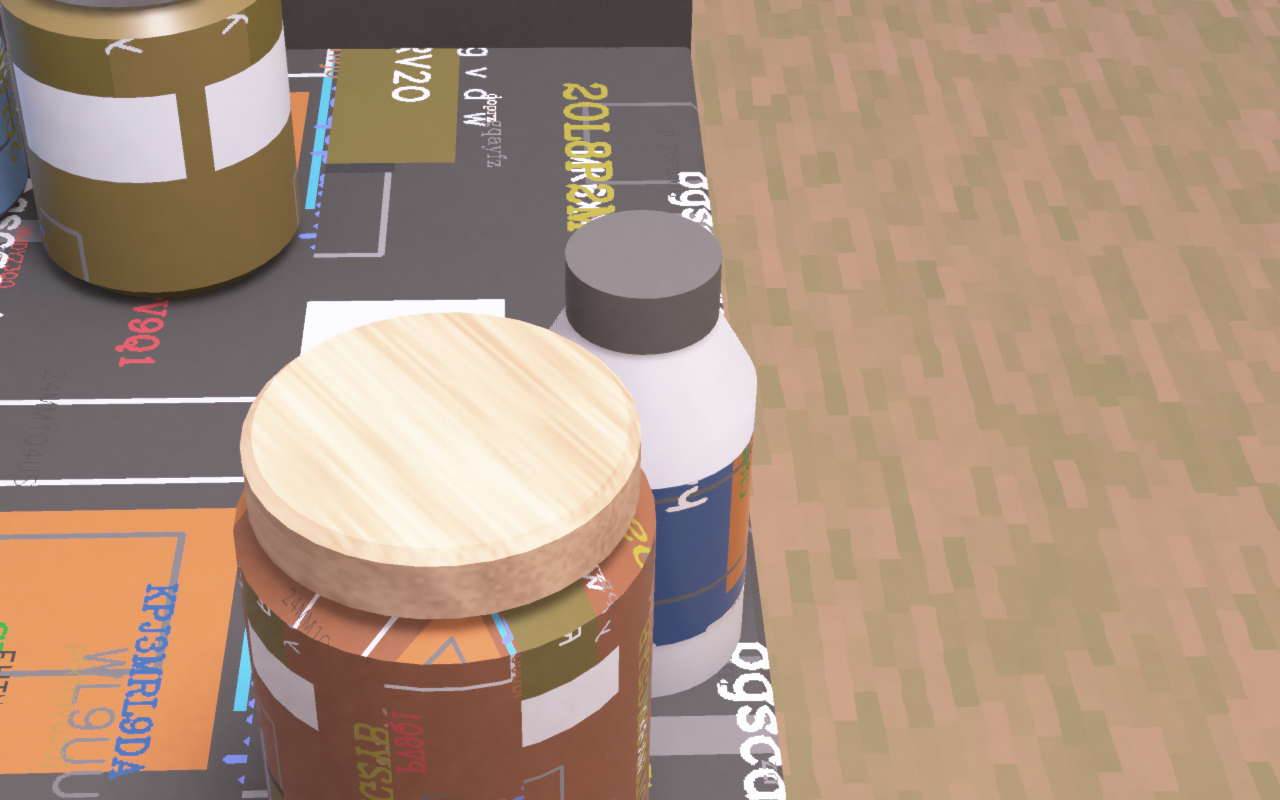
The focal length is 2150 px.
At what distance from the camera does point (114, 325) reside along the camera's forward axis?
55.2 centimetres

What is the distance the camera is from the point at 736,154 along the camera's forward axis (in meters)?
2.08

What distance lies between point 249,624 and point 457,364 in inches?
2.18

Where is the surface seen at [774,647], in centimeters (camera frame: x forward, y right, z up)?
(154.7, 9.7, -17.8)

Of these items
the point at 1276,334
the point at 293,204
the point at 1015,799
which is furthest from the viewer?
the point at 1276,334

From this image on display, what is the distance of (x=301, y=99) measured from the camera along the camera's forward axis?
0.64 m

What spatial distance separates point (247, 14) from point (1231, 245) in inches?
62.13

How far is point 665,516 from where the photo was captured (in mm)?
421

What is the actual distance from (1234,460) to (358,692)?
4.843 feet

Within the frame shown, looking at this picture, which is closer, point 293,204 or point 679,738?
point 679,738

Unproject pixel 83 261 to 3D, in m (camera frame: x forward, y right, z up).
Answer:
(0.553, -0.143, 0.036)

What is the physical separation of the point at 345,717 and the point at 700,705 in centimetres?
12.1

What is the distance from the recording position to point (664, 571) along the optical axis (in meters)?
0.43

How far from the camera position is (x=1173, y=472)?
5.609 feet

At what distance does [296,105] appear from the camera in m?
0.64

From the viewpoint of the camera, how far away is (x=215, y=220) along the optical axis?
1.791 feet

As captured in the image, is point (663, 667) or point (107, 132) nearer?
point (663, 667)
